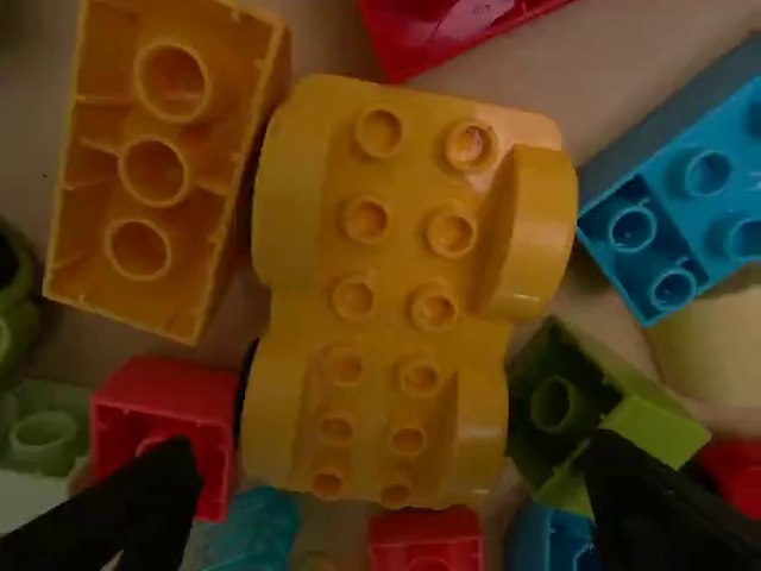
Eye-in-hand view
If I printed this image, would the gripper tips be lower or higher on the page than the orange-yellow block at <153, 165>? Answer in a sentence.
The gripper tips are lower in the image.
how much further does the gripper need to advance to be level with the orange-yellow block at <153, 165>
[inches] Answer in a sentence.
I'd say 0.8 in.
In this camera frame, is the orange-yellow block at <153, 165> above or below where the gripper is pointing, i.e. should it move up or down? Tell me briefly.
Up, as the camera sees it.
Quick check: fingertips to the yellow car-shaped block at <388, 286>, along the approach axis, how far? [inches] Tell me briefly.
About 0.4 in along the axis.
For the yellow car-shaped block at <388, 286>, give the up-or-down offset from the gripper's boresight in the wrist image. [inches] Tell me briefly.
A correction of 1.3 in up.
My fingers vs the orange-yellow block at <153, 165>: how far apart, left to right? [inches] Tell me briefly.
Something like 1.8 in to the left.
